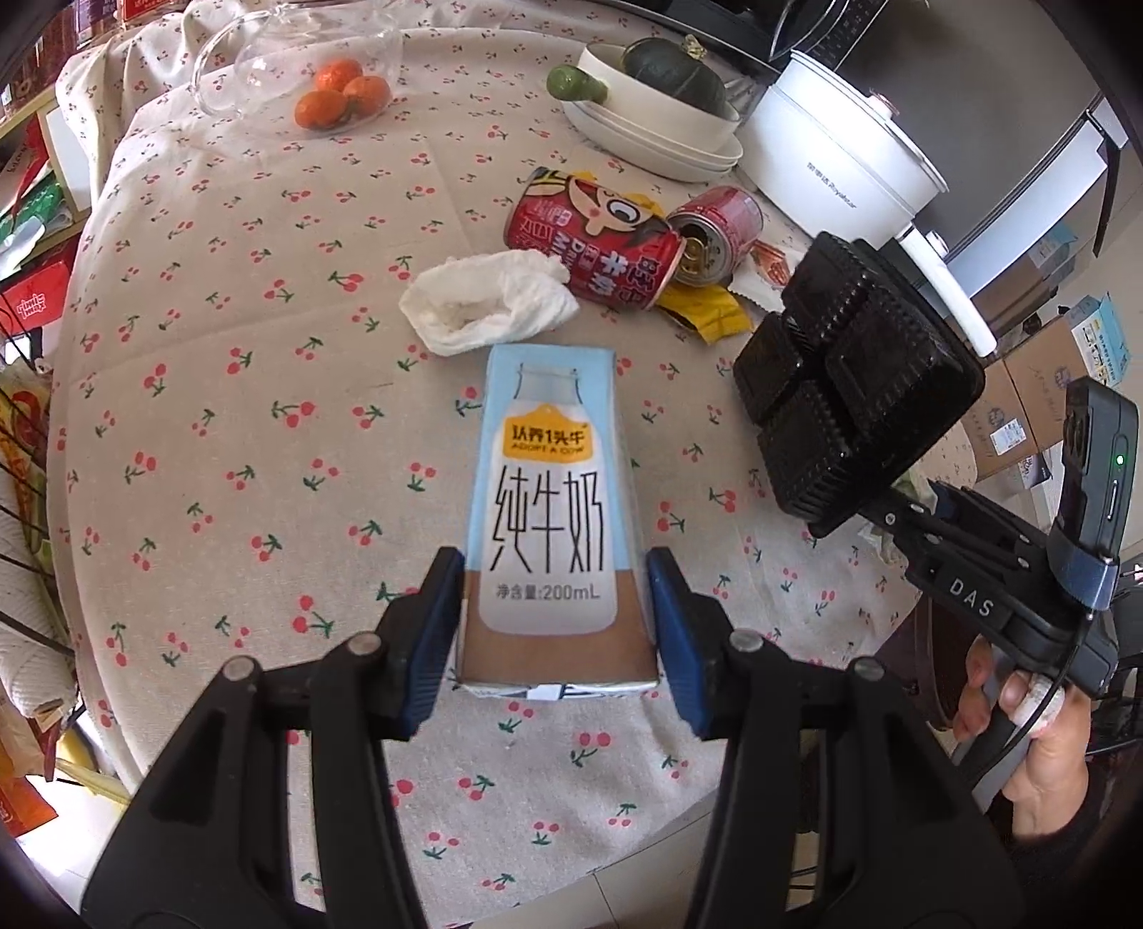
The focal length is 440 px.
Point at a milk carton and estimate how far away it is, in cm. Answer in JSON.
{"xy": [547, 515], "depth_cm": 11.6}
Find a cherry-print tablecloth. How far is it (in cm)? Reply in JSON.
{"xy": [215, 444], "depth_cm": 13.9}
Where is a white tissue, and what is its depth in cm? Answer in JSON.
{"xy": [493, 304], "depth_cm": 16.3}
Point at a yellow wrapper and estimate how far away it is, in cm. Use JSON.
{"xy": [704, 315], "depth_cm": 23.7}
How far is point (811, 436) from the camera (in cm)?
15.2
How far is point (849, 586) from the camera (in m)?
0.208
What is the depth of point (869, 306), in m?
0.127
